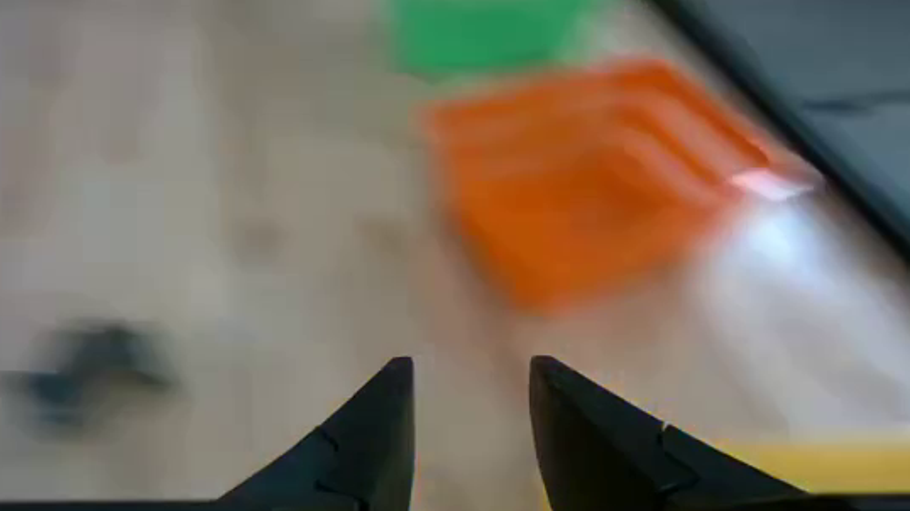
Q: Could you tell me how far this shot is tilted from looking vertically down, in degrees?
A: 41°.
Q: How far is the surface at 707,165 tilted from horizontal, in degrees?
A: 84°.
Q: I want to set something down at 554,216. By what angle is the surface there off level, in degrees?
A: 9°.
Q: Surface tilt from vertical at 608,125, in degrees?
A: 11°.
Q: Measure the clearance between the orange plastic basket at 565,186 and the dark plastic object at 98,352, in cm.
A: 15.6 centimeters.
